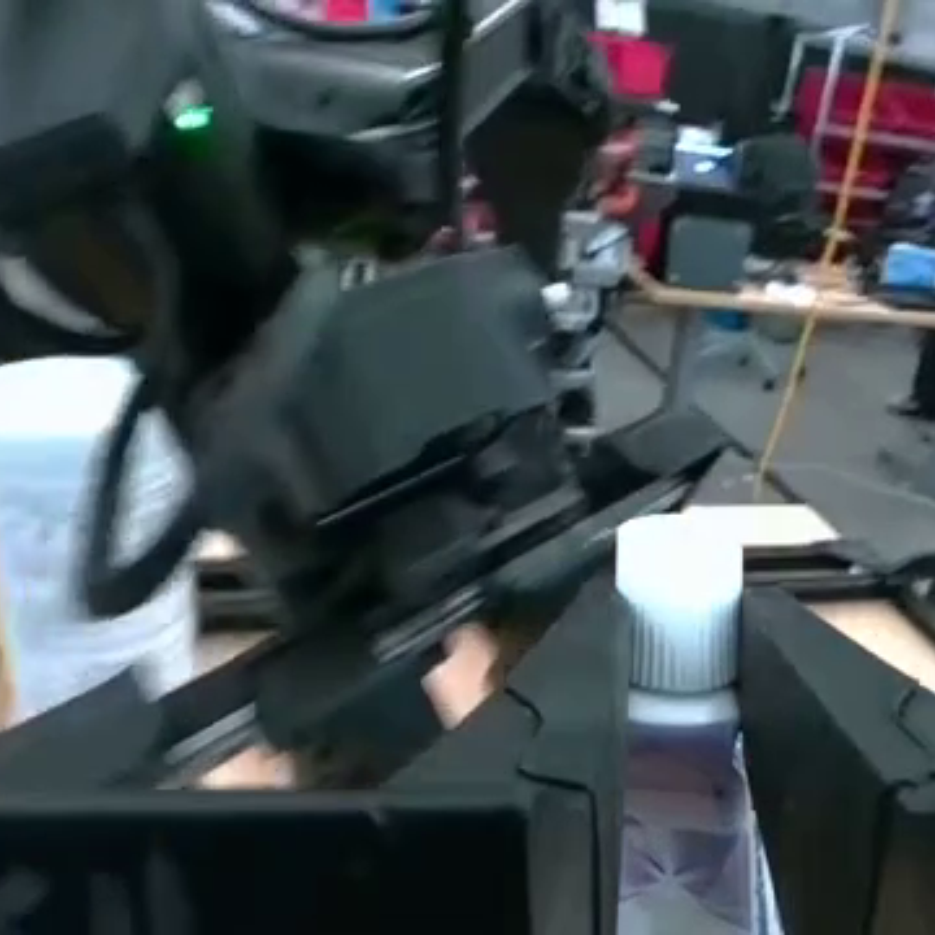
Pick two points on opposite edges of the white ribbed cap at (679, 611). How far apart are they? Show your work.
Actual size ≈ 2.3 cm
Endpoints: (679, 515), (679, 692)
Size in the image = 692 − 515 = 177 px
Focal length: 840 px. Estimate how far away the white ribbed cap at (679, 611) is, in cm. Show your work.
Depth = focal length × actual size / size in the image = 840 × 2.3 / 177 = 10.9 cm
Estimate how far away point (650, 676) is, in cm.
10.0
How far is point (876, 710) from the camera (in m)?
0.069
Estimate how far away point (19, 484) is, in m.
0.406
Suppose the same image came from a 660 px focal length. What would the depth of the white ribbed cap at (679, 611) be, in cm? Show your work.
Depth = focal length × actual size / size in the image = 660 × 2.3 / 177 = 8.6 cm
